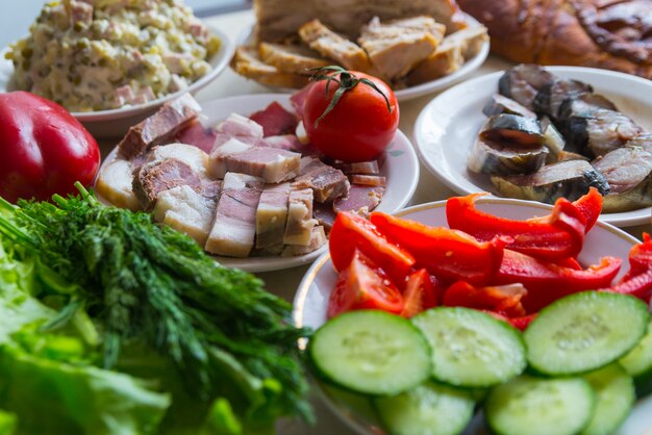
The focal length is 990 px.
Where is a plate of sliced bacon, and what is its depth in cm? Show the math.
Position in the image: (249, 178)
Edge pixels: (102, 165), (411, 194)
Size in the image = √((411 − 102)² + (194 − 165)²) = 310 px
Real size ≈ 18.3 cm
Depth = focal length × real size ÷ size in the image = 990 × 18.3 ÷ 310 = 58.4 cm
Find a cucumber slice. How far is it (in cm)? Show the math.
Position in the image: (371, 353)
Edge pixels: (310, 344), (430, 361)
Size in the image = √((430 − 310)² + (361 − 344)²) = 121 px
Real size ≈ 5.3 cm
Depth = focal length × real size ÷ size in the image = 990 × 5.3 ÷ 121 = 43.4 cm
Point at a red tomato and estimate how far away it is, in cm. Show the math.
Position in the image: (351, 118)
Edge pixels: (303, 114), (398, 120)
Size in the image = √((398 − 303)² + (120 − 114)²) = 95 px
Real size ≈ 5.8 cm
Depth = focal length × real size ÷ size in the image = 990 × 5.8 ÷ 95 = 60.4 cm
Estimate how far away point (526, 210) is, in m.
0.536
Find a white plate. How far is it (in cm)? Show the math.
Position in the image: (391, 169)
Edge pixels: (113, 150), (412, 194)
Size in the image = √((412 − 113)² + (194 − 150)²) = 302 px
Real size ≈ 18.8 cm
Depth = focal length × real size ÷ size in the image = 990 × 18.8 ÷ 302 = 61.6 cm
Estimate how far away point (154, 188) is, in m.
0.566
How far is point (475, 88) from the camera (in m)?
0.693
